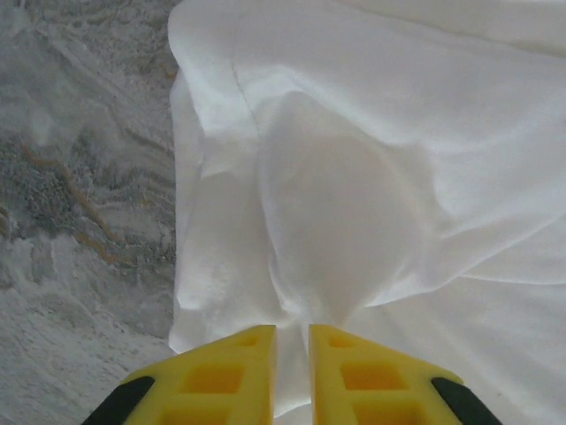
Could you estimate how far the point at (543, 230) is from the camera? 5.3 inches.
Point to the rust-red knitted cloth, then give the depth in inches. No rust-red knitted cloth visible.
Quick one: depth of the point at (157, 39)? 5.4 inches.
